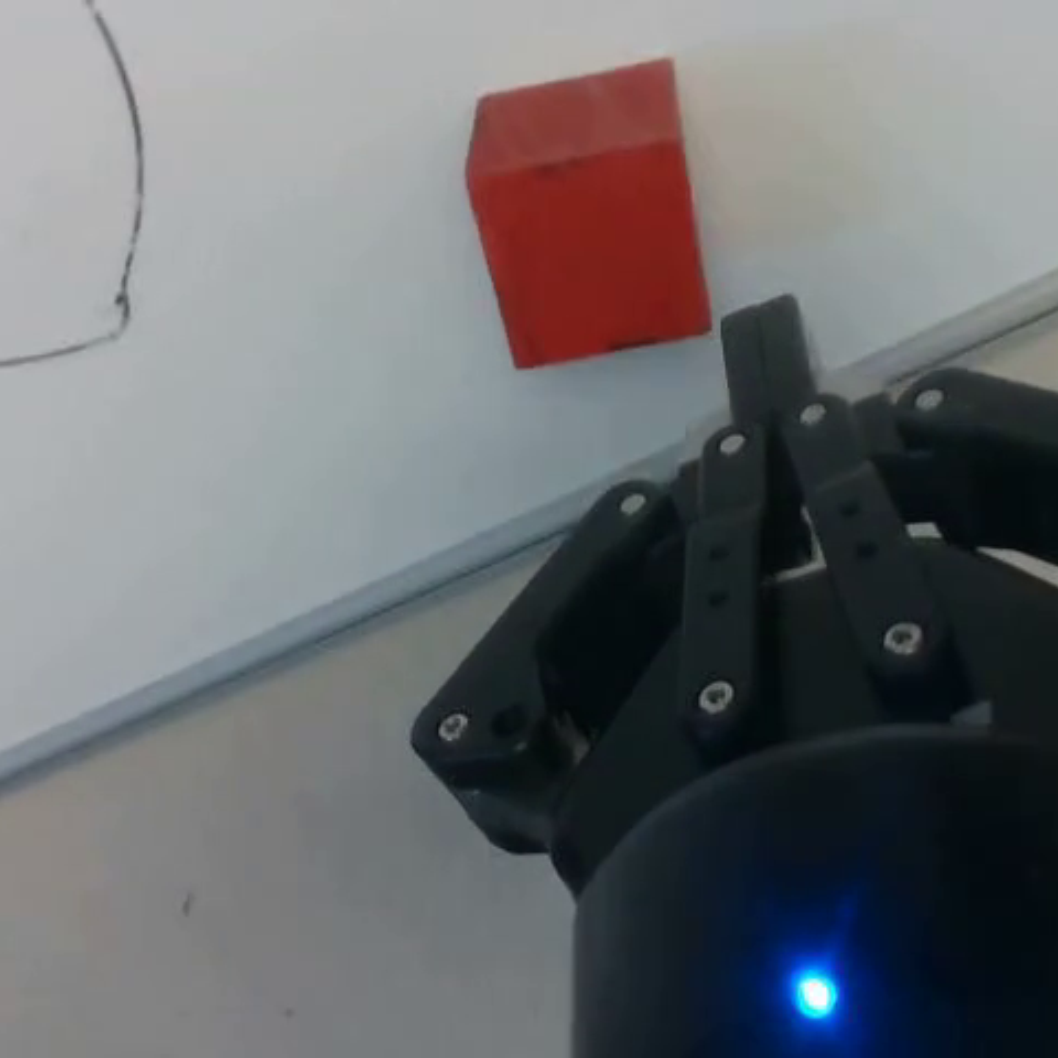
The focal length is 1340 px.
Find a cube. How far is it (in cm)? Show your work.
Pixel: (587, 210)
Edge pixels: (562, 82), (613, 351)
Size in pixels = sqrt((613 - 562)^2 + (351 - 82)^2) = 274 px
Real size: about 6.6 cm
Distance = focal length * real size / size in pixels = 1340 * 6.6 / 274 = 32.3 cm
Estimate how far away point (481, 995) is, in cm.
57.2
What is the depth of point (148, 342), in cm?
37.3
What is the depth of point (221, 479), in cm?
40.1
